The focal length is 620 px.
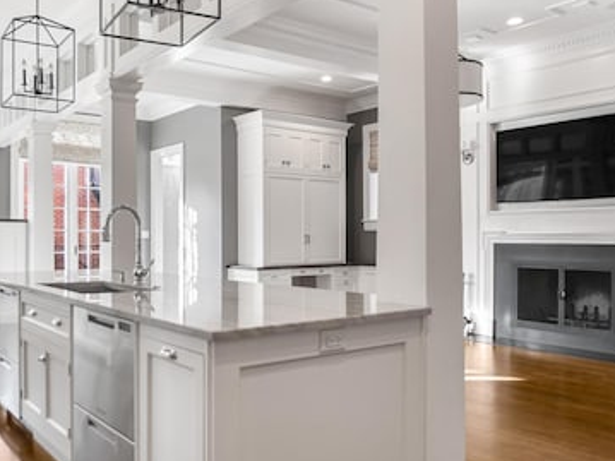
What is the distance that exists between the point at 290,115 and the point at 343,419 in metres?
5.56

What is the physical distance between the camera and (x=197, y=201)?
7.69 meters

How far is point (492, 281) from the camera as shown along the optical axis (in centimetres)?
676

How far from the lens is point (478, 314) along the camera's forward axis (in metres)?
6.85

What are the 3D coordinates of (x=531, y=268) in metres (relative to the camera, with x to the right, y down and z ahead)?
(2.17, 0.37, 6.51)

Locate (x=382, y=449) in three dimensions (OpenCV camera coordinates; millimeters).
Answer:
(250, 757, 2218)

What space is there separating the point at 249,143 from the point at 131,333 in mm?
5214

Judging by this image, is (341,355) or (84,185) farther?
(84,185)

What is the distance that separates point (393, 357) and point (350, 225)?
5.92 m

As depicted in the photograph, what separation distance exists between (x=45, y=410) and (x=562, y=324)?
4982 mm

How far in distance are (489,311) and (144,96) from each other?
4.59m

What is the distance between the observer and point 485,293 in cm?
679

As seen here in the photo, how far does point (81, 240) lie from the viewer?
27.8 ft

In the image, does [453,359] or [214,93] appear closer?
[453,359]

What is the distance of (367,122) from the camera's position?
7910 millimetres

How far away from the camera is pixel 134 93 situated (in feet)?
14.8

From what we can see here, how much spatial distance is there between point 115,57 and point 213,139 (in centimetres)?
309

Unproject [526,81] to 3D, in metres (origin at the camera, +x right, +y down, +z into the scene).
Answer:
(2.12, -1.47, 6.46)

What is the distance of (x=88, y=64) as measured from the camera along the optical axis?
5.03 m

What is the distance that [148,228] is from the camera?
27.9 feet

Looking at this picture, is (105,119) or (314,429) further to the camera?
(105,119)

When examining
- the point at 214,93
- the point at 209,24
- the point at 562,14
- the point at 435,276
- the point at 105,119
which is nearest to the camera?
the point at 435,276

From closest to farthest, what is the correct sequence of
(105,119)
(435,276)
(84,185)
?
(435,276), (105,119), (84,185)
